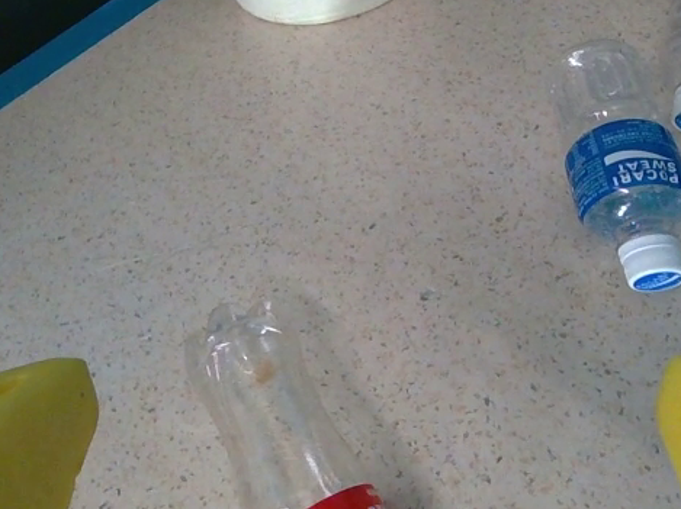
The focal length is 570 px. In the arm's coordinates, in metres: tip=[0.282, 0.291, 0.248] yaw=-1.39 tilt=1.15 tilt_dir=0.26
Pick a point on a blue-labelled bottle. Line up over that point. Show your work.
Blue-labelled bottle: pixel (626, 170)
Spot straight below the gripper: below the image
Offset right in the image ≈ 0.113 m
Offset up in the image ≈ 0.166 m
Image right, in the arm's axes = (cos(yaw), sin(yaw)) = (cos(-1.39), sin(-1.39)) = (0.180, -0.984)
Image up, in the arm's axes = (-sin(yaw), cos(yaw)) = (0.984, 0.180)
Move = offset right × image right + offset up × image up = 0.113 × (0.180, -0.984) + 0.166 × (0.984, 0.180) = (0.184, -0.081) m
Goal = tip + move = (0.282, 0.291) + (0.184, -0.081) = (0.466, 0.210) m
Length of the move = √(0.184² + (-0.081)²) = 0.201 m
Lined up before the move (within 0.02 m)? 0.201 ≥ 0.02, so no
